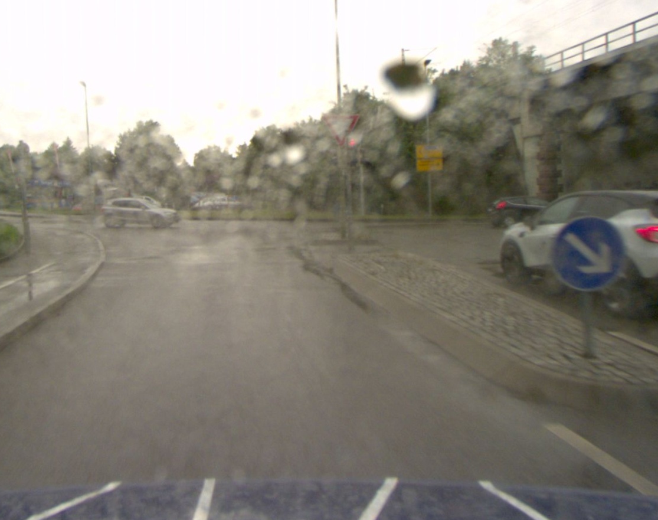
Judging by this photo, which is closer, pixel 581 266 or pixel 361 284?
pixel 581 266

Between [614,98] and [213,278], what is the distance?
29.5m

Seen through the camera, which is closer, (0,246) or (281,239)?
(0,246)

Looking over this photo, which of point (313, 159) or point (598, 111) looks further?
point (313, 159)

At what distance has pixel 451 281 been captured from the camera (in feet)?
33.7

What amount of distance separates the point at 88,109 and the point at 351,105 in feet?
66.8

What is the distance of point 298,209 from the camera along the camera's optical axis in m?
45.6

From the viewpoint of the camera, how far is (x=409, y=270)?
11.5 m

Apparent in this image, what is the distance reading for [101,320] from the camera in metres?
7.32

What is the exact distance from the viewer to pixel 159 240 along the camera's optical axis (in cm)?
1938

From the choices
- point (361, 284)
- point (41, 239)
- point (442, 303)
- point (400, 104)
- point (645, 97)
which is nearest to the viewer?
point (442, 303)

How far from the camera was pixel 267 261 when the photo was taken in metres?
14.3

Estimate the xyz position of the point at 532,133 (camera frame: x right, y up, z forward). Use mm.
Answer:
(12915, 8648, 39178)

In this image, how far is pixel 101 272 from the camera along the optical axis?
11606 mm

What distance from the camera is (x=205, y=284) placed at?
10.4 meters

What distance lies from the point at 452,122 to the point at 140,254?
31228 mm

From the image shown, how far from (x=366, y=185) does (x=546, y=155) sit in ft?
37.0

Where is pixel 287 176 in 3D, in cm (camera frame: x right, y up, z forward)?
(-407, 743, 4752)

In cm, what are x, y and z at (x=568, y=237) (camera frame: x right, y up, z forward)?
(321, 37, 855)

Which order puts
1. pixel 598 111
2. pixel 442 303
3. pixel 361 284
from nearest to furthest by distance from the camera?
pixel 442 303
pixel 361 284
pixel 598 111

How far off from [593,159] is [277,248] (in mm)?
27917

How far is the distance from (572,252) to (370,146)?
1448 inches

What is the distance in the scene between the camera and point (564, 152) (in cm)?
3793
